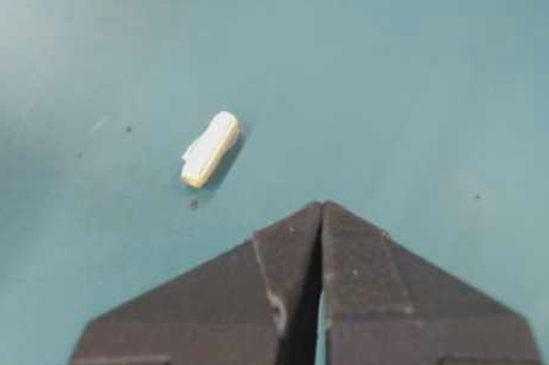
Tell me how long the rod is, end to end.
That's around 2.5cm.
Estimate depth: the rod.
Close to 22.3cm.
